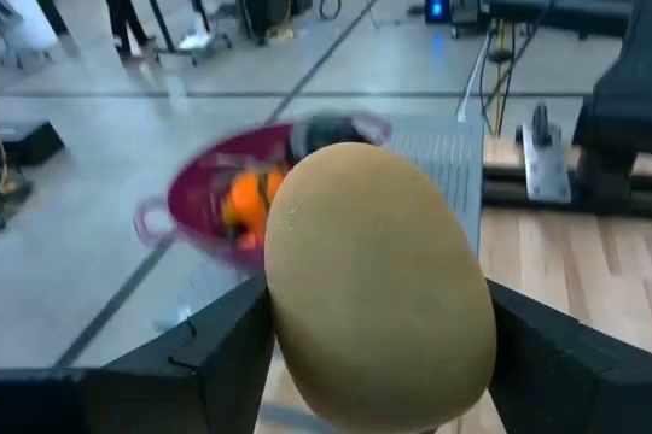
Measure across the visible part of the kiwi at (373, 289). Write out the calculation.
Physical size ≈ 4.5 cm
Edges: (274, 318), (476, 260)
Size in pixels = sqrt((476 - 274)^2 + (318 - 260)^2) = 210 px
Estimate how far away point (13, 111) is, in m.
3.410
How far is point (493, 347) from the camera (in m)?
0.079
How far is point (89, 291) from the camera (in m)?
1.709
